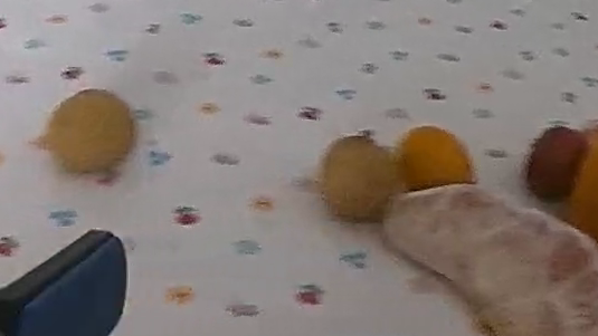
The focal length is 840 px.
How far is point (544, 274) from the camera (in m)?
0.243
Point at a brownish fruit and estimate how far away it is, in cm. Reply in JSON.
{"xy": [360, 178], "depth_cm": 26.4}
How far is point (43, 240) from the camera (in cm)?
22.9
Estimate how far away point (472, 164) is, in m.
0.283
